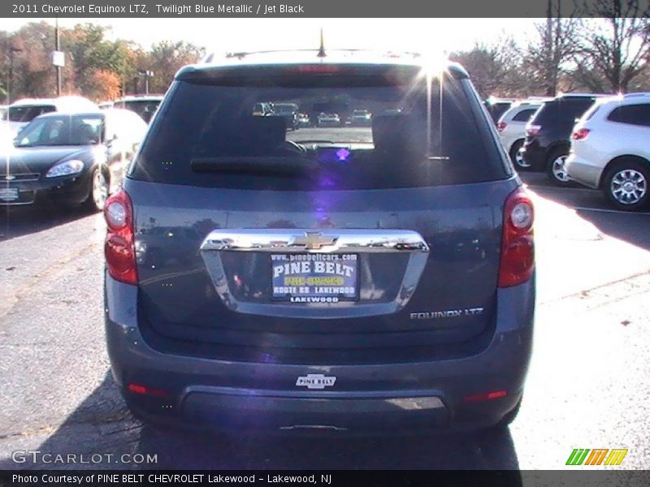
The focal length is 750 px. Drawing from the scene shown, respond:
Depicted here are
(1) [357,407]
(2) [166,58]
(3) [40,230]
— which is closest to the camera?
(1) [357,407]

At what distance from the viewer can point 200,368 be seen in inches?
111

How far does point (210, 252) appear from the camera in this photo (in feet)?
9.27

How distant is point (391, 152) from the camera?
297cm

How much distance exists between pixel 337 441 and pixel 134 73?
4477 cm

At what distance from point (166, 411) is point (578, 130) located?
32.4 ft

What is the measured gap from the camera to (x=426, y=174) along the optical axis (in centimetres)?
289

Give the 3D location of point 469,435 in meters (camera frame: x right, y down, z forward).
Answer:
(0.70, 0.94, 3.66)

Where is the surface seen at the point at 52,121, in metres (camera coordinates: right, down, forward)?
(-4.08, -1.83, 11.23)

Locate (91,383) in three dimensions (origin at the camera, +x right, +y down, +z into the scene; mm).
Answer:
(-1354, 813, 4352)

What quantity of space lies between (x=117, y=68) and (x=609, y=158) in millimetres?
40667

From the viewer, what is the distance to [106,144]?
424 inches

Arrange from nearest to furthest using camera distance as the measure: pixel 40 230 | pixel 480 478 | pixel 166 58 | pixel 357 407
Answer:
pixel 357 407
pixel 480 478
pixel 40 230
pixel 166 58

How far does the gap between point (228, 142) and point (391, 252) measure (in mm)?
817

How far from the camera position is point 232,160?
290 centimetres

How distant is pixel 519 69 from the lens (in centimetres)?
3438

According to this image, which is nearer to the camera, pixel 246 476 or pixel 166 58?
pixel 246 476

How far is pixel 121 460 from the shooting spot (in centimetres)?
347

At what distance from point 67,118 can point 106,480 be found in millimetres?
8902

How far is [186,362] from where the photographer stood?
9.34 feet

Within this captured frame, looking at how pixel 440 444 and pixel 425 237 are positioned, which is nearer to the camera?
pixel 425 237

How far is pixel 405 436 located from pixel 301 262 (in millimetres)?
804

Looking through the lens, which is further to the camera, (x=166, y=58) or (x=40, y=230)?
(x=166, y=58)
